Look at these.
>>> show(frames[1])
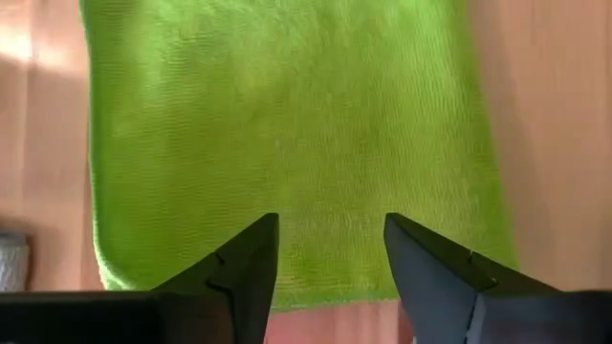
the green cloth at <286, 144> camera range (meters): 0.155
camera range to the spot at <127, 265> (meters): 0.159
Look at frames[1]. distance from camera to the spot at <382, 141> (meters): 0.147
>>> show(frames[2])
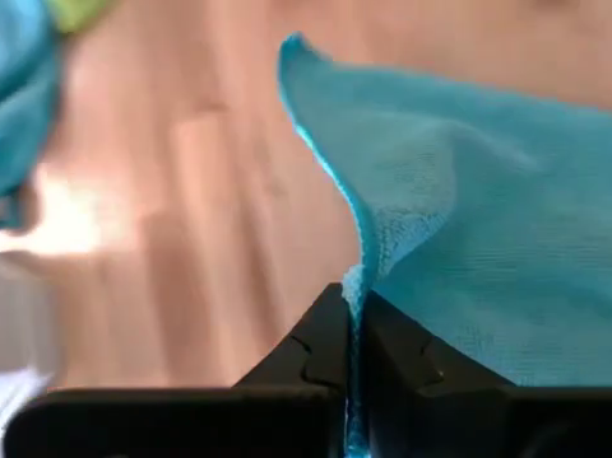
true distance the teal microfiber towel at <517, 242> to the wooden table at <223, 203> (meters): 0.158
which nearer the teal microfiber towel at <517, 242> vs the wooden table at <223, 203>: teal microfiber towel
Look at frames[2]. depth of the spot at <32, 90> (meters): 0.301
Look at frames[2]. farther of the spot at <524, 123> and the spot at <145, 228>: spot at <145, 228>
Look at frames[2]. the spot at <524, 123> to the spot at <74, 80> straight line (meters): 0.293
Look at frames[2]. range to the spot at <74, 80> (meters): 0.297
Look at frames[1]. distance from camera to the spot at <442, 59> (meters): 0.144
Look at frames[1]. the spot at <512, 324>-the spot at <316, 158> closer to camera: spot at <512, 324>
